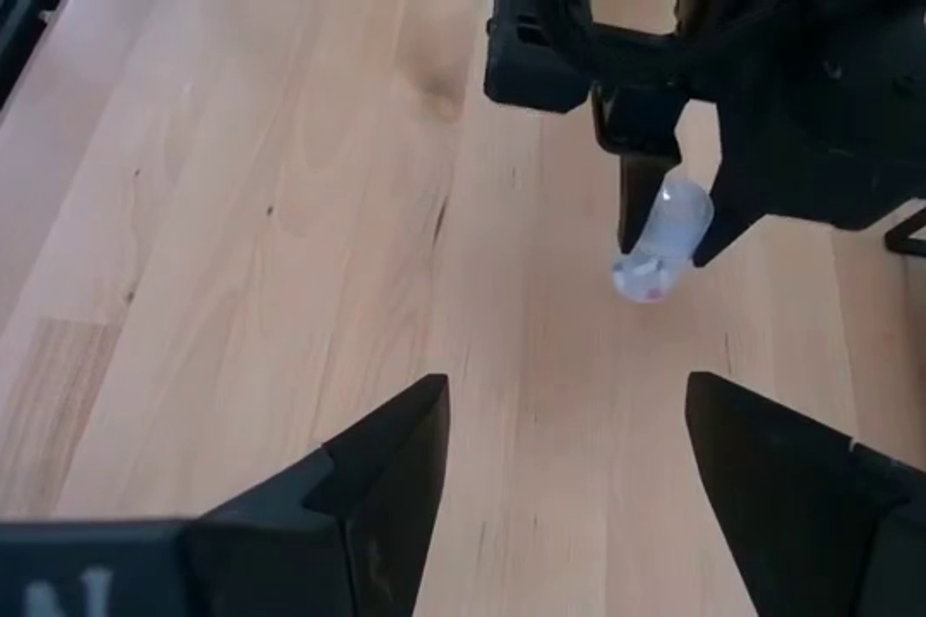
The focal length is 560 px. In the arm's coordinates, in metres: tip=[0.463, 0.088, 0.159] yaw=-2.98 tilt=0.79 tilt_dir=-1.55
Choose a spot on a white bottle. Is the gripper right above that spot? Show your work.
White bottle: at (647, 271)
Where the gripper would land: (501, 490)
Error right in the picture ≈ 0.063 m
Error up in the picture ≈ 0.094 m
Picture right, in the arm's axes = (cos(yaw), sin(yaw)) = (cos(-2.98), sin(-2.98)) = (-0.987, -0.161)
Picture up, in the arm's axes = (-sin(yaw), cos(yaw)) = (0.161, -0.987)
Move = error right × picture right + error up × picture up = 0.063 × (-0.987, -0.161) + 0.094 × (0.161, -0.987) = (-0.047, -0.103) m
Target = tip + move = (0.463, 0.088) + (-0.047, -0.103) = (0.416, -0.015) m
Length of the move = √((-0.047)² + (-0.103)²) = 0.113 m
Lined up (within 0.02 m)? 0.113 ≥ 0.02, so no
